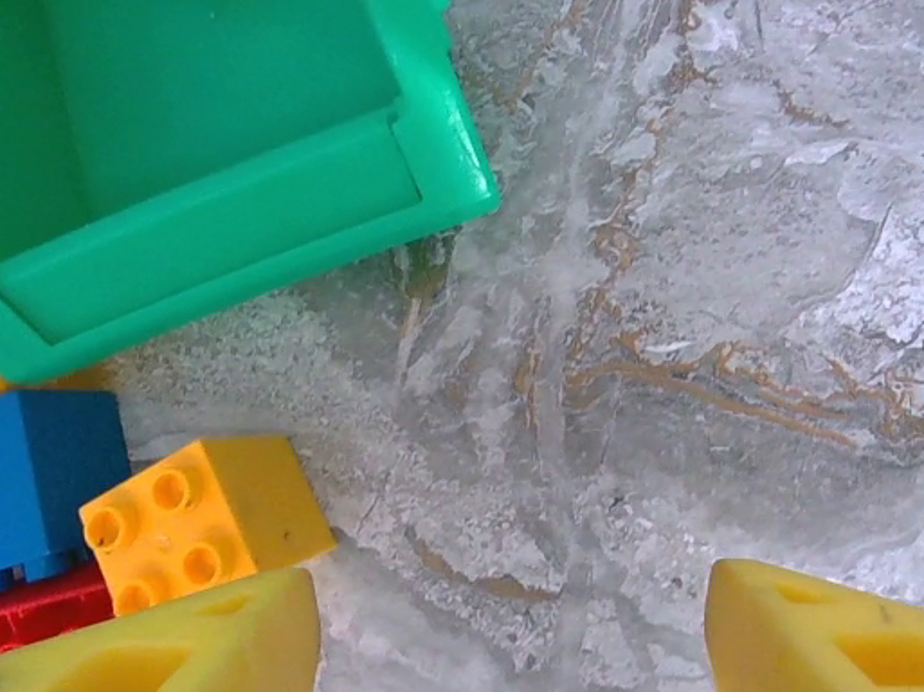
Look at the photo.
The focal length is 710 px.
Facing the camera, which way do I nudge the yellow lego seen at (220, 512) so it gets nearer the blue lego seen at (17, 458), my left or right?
right
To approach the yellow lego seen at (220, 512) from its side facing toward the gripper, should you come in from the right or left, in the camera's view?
right
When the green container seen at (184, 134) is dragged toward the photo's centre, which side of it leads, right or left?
right
